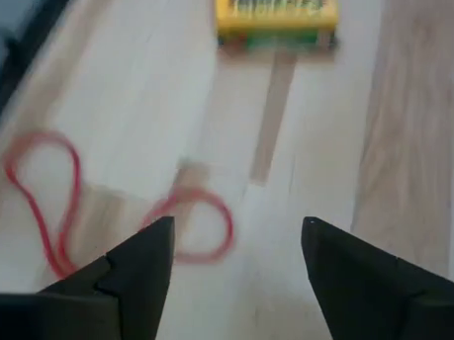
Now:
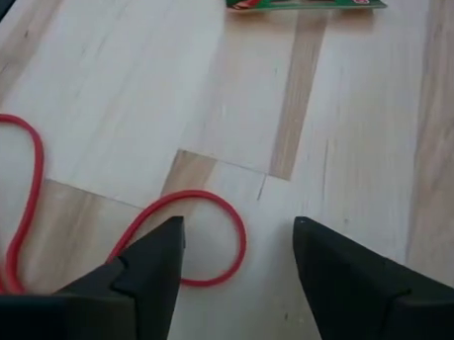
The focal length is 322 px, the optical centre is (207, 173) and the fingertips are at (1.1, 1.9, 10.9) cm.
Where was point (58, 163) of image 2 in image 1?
[92, 169]
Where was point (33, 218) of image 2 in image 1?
[74, 213]
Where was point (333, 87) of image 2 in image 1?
[301, 109]
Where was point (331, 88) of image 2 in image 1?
[299, 110]
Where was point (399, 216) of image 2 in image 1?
[345, 211]
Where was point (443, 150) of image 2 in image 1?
[381, 159]
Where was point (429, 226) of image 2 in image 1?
[367, 217]
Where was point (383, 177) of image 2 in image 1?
[335, 181]
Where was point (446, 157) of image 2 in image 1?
[383, 164]
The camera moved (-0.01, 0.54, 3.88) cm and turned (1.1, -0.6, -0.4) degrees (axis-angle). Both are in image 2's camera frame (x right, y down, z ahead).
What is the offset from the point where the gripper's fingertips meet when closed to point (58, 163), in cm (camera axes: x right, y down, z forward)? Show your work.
In image 1: (92, 169)
Lens distortion: small
With the camera's turn undone = (92, 169) rotated by (-1.1, 0.6, 0.4) degrees = (96, 174)
Disparity in x = 96 - 58 = 38 px
Pixels from centre = 96 - 207 = -111 px
Depth = (focal length * move right - pixels from centre * move ahead) / disparity = (322 * (-0.01) - (-111) * 3.88) / 38 = (-3.22 - (-430.68)) / 38 = 427.46 / 38 = 11.2 cm
Right of the camera = (x - centre x) * depth / focal length = (58 - 207) * 11.2 / 322 = -5.2 cm
Down from the camera = (y - centre y) * depth / focal length = (163 - 173) * 11.2 / 322 = -0.3 cm
From the fingertips = (right, down, depth) - fingertips = (-5.2, -0.3, 11.2) - (1.1, 1.9, 10.9) = (-6.3, -2.2, 0.3) cm
Would the fingertips close on that exact spot? no
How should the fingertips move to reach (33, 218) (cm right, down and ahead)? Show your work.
In image 1: (74, 213)
Lens distortion: small
With the camera's turn undone = (74, 213) rotated by (-1.1, 0.6, 0.4) degrees = (77, 218)
Disparity in x = 77 - 33 = 44 px
Pixels from centre = 77 - 207 = -130 px
Depth = (focal length * move right - pixels from centre * move ahead) / disparity = (322 * (-0.01) - (-130) * 3.88) / 44 = (-3.22 - (-504.4)) / 44 = 501.18 / 44 = 11.4 cm
Right of the camera = (x - centre x) * depth / focal length = (33 - 207) * 11.4 / 322 = -6.2 cm
Down from the camera = (y - centre y) * depth / focal length = (218 - 173) * 11.4 / 322 = 1.6 cm
From the fingertips = (right, down, depth) - fingertips = (-6.2, 1.6, 11.4) - (1.1, 1.9, 10.9) = (-7.3, -0.3, 0.5) cm
Would the fingertips close on that exact spot? no
